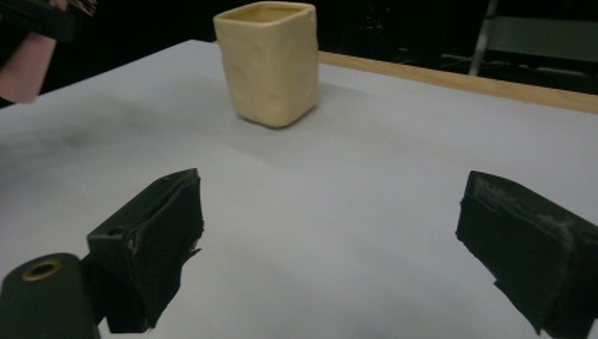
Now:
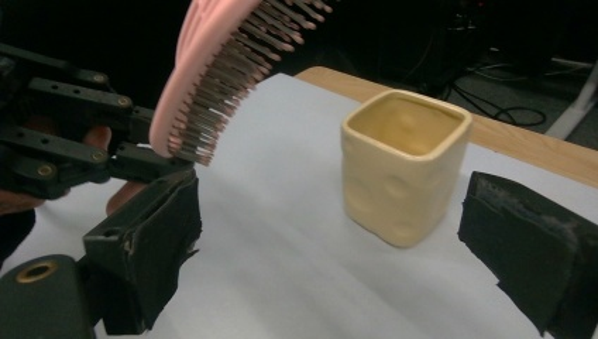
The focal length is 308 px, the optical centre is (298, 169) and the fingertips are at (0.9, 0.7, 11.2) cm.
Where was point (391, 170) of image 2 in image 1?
[251, 42]
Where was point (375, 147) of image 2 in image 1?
[237, 24]
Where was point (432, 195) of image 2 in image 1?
[290, 67]
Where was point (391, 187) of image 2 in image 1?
[254, 59]
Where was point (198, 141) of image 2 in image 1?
out of view
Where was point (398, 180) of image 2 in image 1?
[257, 50]
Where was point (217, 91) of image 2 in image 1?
out of view
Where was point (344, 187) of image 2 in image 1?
[229, 87]
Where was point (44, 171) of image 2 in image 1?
out of view
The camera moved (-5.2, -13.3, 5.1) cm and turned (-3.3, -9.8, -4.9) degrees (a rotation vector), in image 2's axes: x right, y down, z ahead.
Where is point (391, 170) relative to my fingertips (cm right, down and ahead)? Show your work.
In image 1: (251, 42)
Lens distortion: small
Without the rotation = (251, 42) rotated by (3.3, 9.8, 4.9) degrees = (315, 21)
Disparity in y = 21 - 170 = -149 px
Pixels from centre = 21 - 169 = -148 px
Depth = (focal length · move down - pixels from centre · move ahead) / disparity = (308 · (-13.3) - (-148) · 5.1) / (-149) = (-4096.4 - (-754.8)) / (-149) = -3341.6 / (-149) = 22.4 cm
Right of the camera = (x - centre x) · depth / focal length = (391 - 298) · 22.4 / 308 = 6.8 cm
Down from the camera = (y - centre y) · depth / focal length = (170 - 169) · 22.4 / 308 = 0.1 cm
From the fingertips = (right, down, depth) - fingertips = (6.8, 0.1, 22.4) - (0.9, 0.7, 11.2) = (5.9, -0.6, 11.2) cm
Between the fingers? no
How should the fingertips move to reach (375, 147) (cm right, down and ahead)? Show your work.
In image 1: (237, 24)
Lens distortion: small
Without the rotation = (237, 24) rotated by (3.3, 9.8, 4.9) degrees = (303, 2)
Disparity in y = 2 - 147 = -145 px
Pixels from centre = 2 - 169 = -167 px
Depth = (focal length · move down - pixels from centre · move ahead) / disparity = (308 · (-13.3) - (-167) · 5.1) / (-145) = (-4096.4 - (-851.7)) / (-145) = -3244.7 / (-145) = 22.4 cm
Right of the camera = (x - centre x) · depth / focal length = (375 - 298) · 22.4 / 308 = 5.6 cm
Down from the camera = (y - centre y) · depth / focal length = (147 - 169) · 22.4 / 308 = -1.6 cm
From the fingertips = (right, down, depth) - fingertips = (5.6, -1.6, 22.4) - (0.9, 0.7, 11.2) = (4.7, -2.3, 11.2) cm
Between the fingers? no
